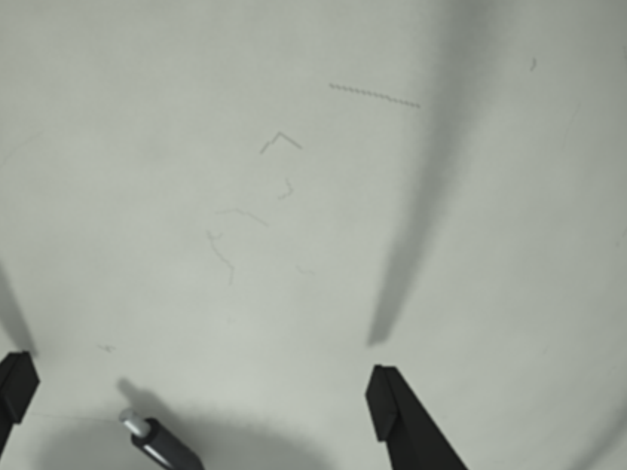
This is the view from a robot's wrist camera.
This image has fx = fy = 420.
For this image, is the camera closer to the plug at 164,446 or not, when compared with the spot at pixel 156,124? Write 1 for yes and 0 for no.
0

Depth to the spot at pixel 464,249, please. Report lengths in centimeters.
roughly 10.9 centimeters

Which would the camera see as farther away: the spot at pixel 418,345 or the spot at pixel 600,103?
the spot at pixel 418,345

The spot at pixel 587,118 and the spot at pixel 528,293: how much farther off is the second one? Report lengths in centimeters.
roughly 2.6 centimeters

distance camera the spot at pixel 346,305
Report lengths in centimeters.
roughly 11.0 centimeters

